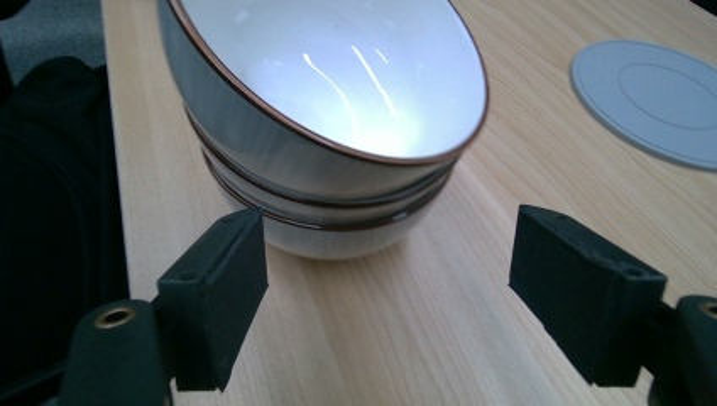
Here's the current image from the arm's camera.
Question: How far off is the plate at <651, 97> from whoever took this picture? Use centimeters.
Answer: 30

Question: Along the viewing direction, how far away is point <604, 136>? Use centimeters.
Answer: 28

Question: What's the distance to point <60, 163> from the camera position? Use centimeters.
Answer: 25

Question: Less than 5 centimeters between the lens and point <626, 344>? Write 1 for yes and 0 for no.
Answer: 0

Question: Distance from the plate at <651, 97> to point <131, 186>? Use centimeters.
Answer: 39

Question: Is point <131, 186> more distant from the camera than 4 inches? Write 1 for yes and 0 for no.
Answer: 1

